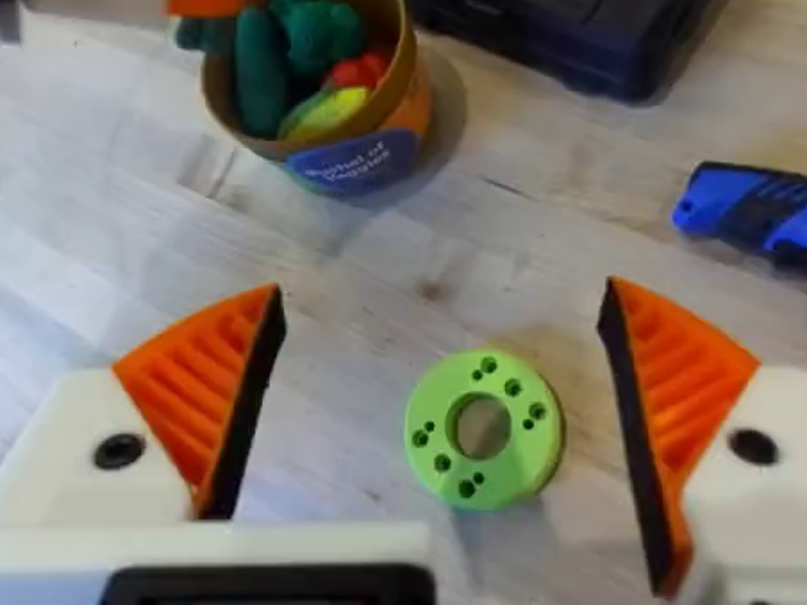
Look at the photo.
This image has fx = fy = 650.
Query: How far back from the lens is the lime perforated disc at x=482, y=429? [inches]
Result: I'd estimate 14.9 inches.
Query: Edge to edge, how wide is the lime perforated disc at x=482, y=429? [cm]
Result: Just about 8.9 centimetres.
